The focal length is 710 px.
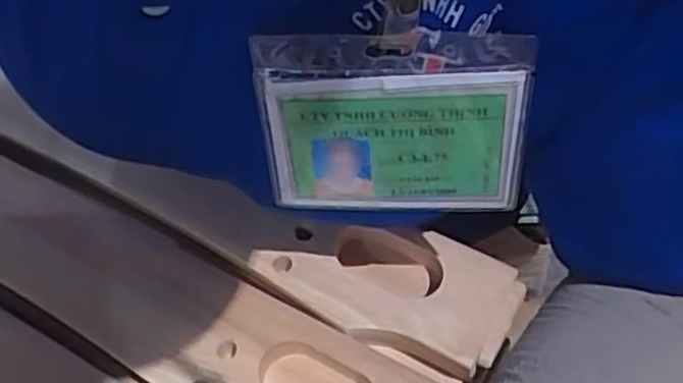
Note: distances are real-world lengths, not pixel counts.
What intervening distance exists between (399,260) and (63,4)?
0.214 m

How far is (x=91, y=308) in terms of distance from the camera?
14.15 inches

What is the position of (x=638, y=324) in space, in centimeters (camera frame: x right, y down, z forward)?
(13.0, 5.8, 31.2)

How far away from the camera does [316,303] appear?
0.363 meters

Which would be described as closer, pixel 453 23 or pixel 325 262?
pixel 453 23

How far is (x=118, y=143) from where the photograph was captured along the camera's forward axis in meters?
0.337

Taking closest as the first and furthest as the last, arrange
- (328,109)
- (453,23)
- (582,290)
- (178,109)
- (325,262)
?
(453,23)
(328,109)
(178,109)
(582,290)
(325,262)

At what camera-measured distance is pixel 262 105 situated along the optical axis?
273 mm

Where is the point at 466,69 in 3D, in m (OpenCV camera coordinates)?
(0.045, -0.044, 0.256)

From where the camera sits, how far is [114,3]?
0.871 feet

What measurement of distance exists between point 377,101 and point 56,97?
0.158 metres

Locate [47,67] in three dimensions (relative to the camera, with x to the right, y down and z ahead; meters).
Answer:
(-0.129, -0.055, 0.313)

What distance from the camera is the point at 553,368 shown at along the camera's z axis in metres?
0.302

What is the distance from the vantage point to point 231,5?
25.3 centimetres

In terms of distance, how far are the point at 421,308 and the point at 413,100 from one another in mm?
130

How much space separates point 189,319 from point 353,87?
0.163 meters

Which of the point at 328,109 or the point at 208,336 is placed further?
the point at 208,336

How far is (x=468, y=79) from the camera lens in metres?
0.259

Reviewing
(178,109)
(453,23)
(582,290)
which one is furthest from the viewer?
(582,290)

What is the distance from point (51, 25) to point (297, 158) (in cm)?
11.3

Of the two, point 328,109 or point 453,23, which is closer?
point 453,23

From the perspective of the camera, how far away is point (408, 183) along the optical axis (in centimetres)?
29.2

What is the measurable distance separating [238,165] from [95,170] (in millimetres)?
133
